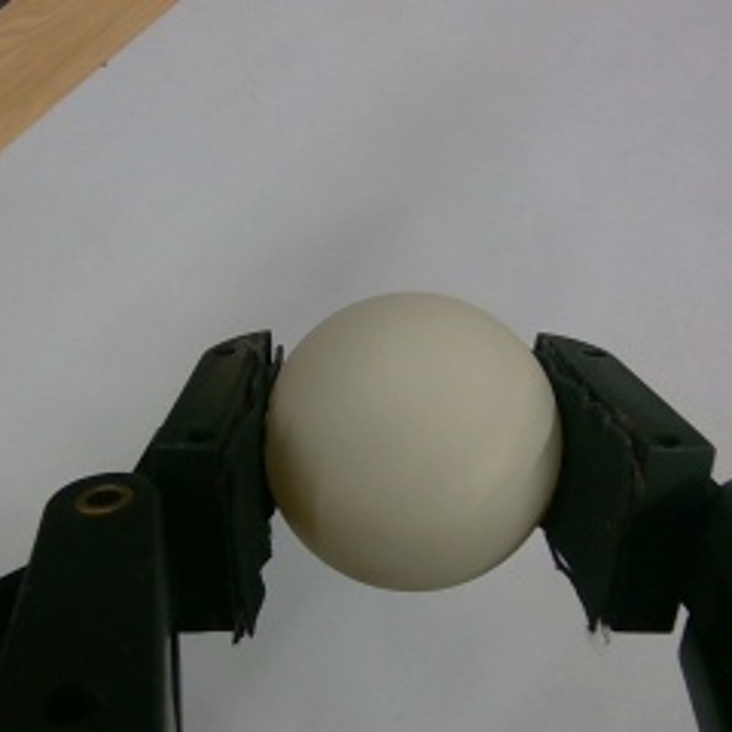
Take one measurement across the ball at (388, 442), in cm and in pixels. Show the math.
Real size ≈ 3.9 cm
Opposite edges: (266, 442), (559, 442)
Size in the image = 559 − 266 = 293 px
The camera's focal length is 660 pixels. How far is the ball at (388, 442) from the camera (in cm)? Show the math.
Distance = focal length × real size ÷ size in the image = 660 × 3.9 ÷ 293 = 8.8 cm
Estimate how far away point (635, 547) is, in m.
0.07
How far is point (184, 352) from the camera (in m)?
0.27
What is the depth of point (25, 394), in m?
0.26
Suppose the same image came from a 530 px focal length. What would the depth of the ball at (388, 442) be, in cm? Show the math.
Distance = focal length × real size ÷ size in the image = 530 × 3.9 ÷ 293 = 7.1 cm
